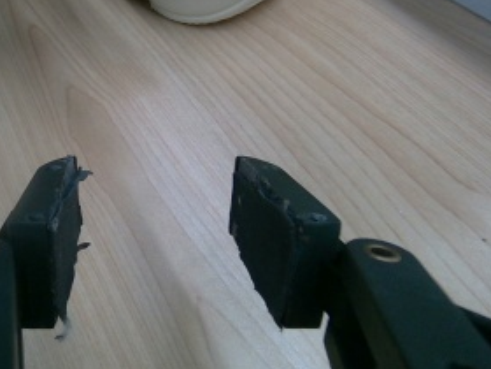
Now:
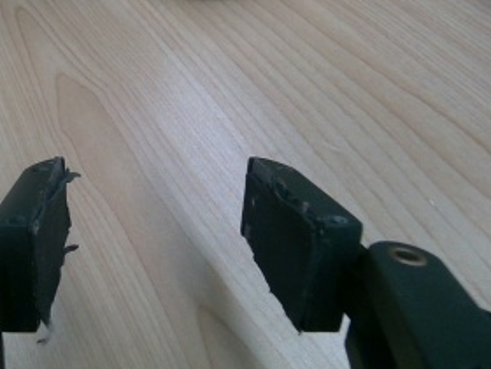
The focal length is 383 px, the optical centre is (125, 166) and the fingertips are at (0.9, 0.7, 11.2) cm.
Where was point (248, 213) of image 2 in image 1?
[234, 212]
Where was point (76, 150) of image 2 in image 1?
[84, 154]
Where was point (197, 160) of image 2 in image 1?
[196, 168]
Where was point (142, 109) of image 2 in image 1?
[146, 121]
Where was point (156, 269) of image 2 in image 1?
[158, 264]
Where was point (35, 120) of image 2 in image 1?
[46, 126]
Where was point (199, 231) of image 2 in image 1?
[197, 230]
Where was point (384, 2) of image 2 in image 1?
[357, 42]
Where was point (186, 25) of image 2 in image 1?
[186, 50]
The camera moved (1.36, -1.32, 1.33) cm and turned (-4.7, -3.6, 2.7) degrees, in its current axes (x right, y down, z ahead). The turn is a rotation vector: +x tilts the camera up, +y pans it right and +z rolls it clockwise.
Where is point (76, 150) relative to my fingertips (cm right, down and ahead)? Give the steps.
In image 1: (84, 154)
Lens distortion: small
Corrected for the turn = (84, 154) rotated by (4.7, 3.6, -2.7) degrees = (107, 124)
Shift in x = 107 - 76 = 31 px
Pixels from centre = 107 - 125 = -18 px
Depth = (focal length * move right - pixels from centre * move ahead) / shift = (383 * 1.36 - (-18) * 1.33) / 31 = (520.88 - (-23.94)) / 31 = 544.82 / 31 = 17.6 cm
Right of the camera = (x - centre x) * depth / focal length = (76 - 125) * 17.6 / 383 = -2.3 cm
Down from the camera = (y - centre y) * depth / focal length = (150 - 166) * 17.6 / 383 = -0.7 cm
From the fingertips = (right, down, depth) - fingertips = (-2.3, -0.7, 17.6) - (0.9, 0.7, 11.2) = (-3.2, -1.4, 6.4) cm
If I closed now, would that point be between the fingertips? no
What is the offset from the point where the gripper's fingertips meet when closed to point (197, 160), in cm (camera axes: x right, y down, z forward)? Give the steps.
In image 1: (196, 168)
Lens distortion: small
Corrected for the turn = (196, 168) rotated by (4.7, 3.6, -2.7) degrees = (221, 132)
Shift in y = 132 - 160 = -28 px
Pixels from centre = 132 - 166 = -34 px
Depth = (focal length * move down - pixels from centre * move ahead) / shift = (383 * (-1.32) - (-34) * 1.33) / (-28) = (-505.56 - (-45.22)) / (-28) = -460.34 / (-28) = 16.4 cm
Right of the camera = (x - centre x) * depth / focal length = (197 - 125) * 16.4 / 383 = 3.1 cm
Down from the camera = (y - centre y) * depth / focal length = (160 - 166) * 16.4 / 383 = -0.3 cm
From the fingertips = (right, down, depth) - fingertips = (3.1, -0.3, 16.4) - (0.9, 0.7, 11.2) = (2.2, -1.0, 5.2) cm
If I closed now, would that point be between the fingertips? no
